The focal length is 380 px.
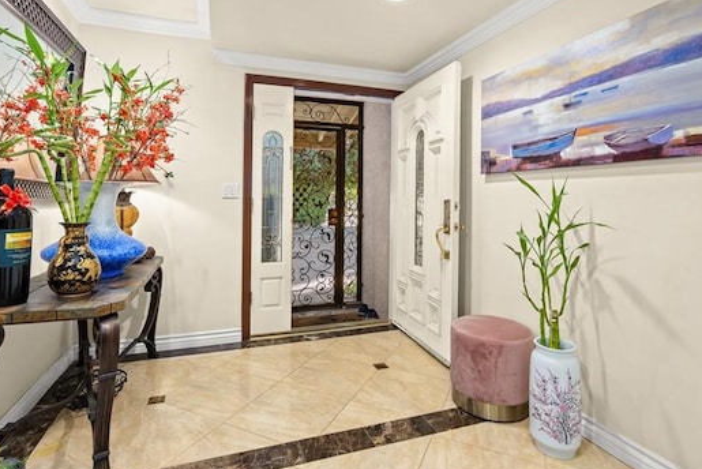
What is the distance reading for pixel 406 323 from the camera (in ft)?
11.0

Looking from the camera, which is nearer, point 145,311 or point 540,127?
point 540,127

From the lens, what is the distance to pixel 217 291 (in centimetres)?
310

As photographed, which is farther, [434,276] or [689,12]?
[434,276]

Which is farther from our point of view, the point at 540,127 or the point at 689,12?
the point at 540,127

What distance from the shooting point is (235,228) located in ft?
10.2

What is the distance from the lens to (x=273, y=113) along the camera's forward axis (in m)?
3.19

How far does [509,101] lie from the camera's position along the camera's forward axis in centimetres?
230

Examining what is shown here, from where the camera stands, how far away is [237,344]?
310 cm

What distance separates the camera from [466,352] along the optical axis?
2.13 metres

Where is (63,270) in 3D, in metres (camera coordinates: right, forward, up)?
(-1.17, 1.54, -0.15)

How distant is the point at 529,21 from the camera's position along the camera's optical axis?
7.25 feet

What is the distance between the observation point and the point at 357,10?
2293 millimetres

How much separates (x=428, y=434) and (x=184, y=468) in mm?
1142

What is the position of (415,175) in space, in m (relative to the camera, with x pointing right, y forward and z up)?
(0.53, 3.18, 0.50)

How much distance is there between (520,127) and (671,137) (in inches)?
31.3

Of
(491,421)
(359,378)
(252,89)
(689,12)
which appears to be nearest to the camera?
(689,12)

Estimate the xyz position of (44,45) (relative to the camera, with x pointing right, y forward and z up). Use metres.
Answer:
(-1.69, 2.03, 1.04)

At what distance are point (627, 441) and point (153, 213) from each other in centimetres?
315

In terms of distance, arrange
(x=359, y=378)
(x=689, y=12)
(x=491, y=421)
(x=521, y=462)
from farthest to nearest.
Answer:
(x=359, y=378)
(x=491, y=421)
(x=521, y=462)
(x=689, y=12)

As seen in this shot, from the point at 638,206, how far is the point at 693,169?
0.24 meters

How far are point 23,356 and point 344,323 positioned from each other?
8.17 ft

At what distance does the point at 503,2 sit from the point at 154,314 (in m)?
3.01
